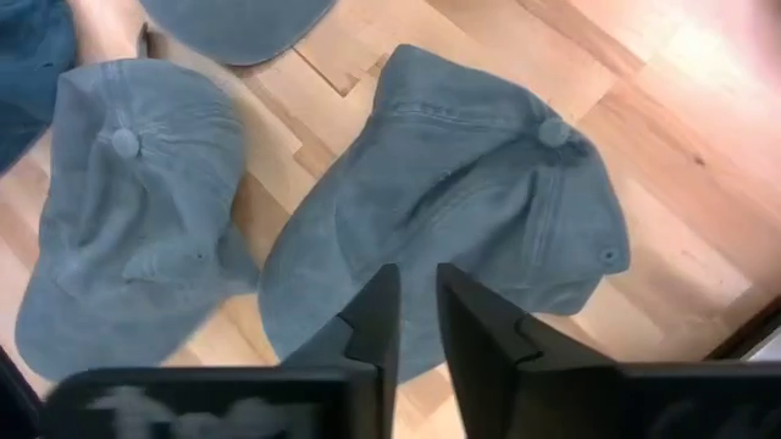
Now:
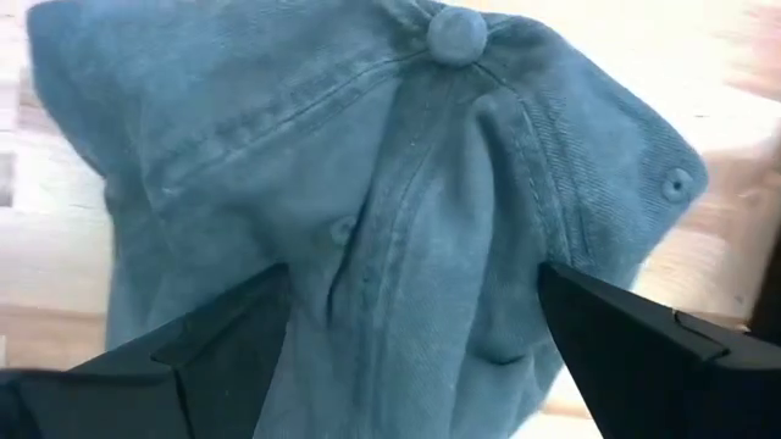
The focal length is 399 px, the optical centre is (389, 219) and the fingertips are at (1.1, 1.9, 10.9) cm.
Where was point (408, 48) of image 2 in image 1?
[530, 126]
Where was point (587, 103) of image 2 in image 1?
[584, 190]
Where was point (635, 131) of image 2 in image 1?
[604, 216]
